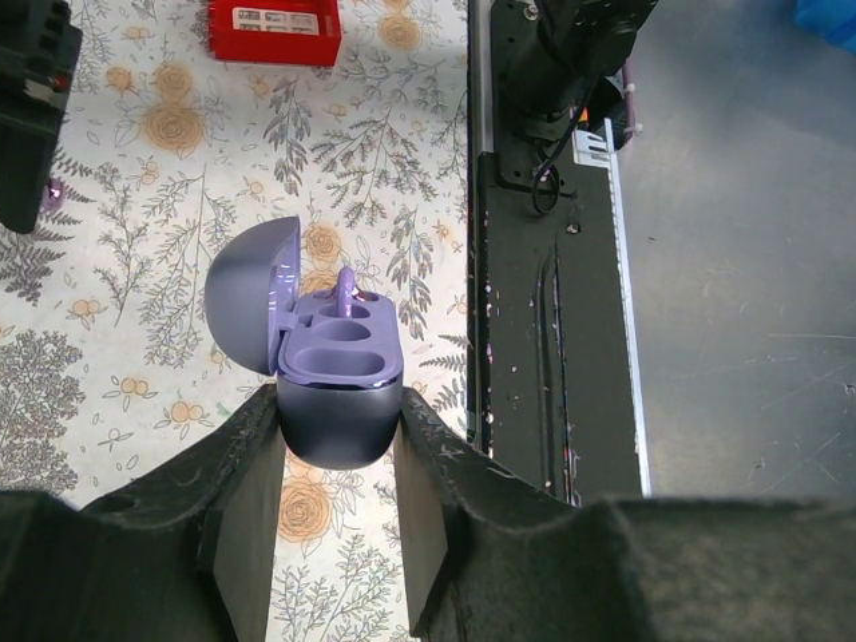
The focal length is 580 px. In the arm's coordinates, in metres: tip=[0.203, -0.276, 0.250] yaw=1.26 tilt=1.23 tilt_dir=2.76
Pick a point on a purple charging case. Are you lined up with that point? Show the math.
Purple charging case: at (317, 340)
Where the gripper would land if lowered straight down: (338, 399)
Offset right in the picture: about -0.010 m
Offset up in the picture: about 0.006 m
Picture right, in the arm's axes = (cos(yaw), sin(yaw)) = (cos(1.26), sin(1.26)) = (0.306, 0.952)
Picture up, in the arm's axes = (-sin(yaw), cos(yaw)) = (-0.952, 0.306)
Move = offset right * picture right + offset up * picture up = -0.010 * (0.306, 0.952) + 0.006 * (-0.952, 0.306) = (-0.009, -0.008) m
New position = tip + move = (0.203, -0.276) + (-0.009, -0.008) = (0.194, -0.284) m
Length of the move = sqrt((-0.009)^2 + (-0.008)^2) = 0.012 m
Lined up (within 0.02 m)? 0.012 < 0.02, so yes
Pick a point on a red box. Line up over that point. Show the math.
Red box: at (266, 39)
Where the gripper would land if lowered straight down: (338, 399)
Offset right in the picture: about -0.019 m
Offset up in the picture: about 0.328 m
Picture right, in the arm's axes = (cos(yaw), sin(yaw)) = (cos(1.26), sin(1.26)) = (0.306, 0.952)
Picture up, in the arm's axes = (-sin(yaw), cos(yaw)) = (-0.952, 0.306)
Move = offset right * picture right + offset up * picture up = -0.019 * (0.306, 0.952) + 0.328 * (-0.952, 0.306) = (-0.318, 0.082) m
New position = tip + move = (0.203, -0.276) + (-0.318, 0.082) = (-0.115, -0.194) m
Length of the move = sqrt((-0.318)^2 + 0.082^2) = 0.328 m
Lined up to begin with (within 0.02 m)? 0.328 >= 0.02, so no
